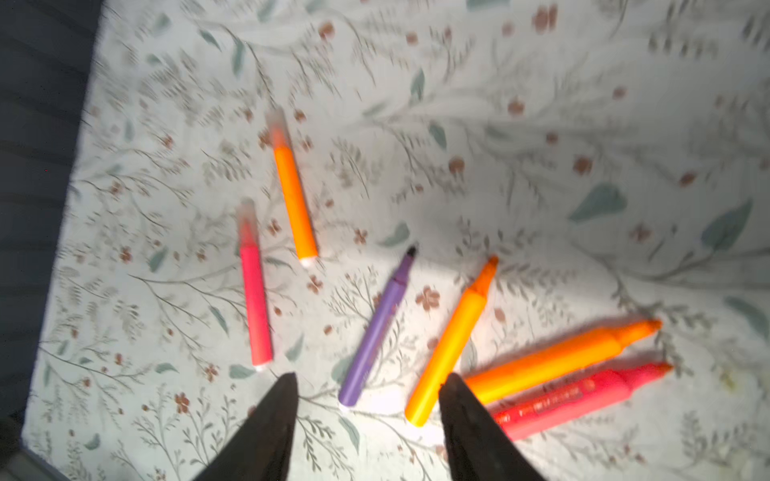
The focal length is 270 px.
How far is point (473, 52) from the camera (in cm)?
20.0
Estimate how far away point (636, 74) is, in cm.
16.8
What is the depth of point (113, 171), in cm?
31.7
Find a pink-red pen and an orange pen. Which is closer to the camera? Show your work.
Pink-red pen: pixel (247, 216), depth ~ 25.2 cm
Orange pen: pixel (455, 336), depth ~ 17.7 cm
Depths: 17.7 < 25.2
Answer: orange pen
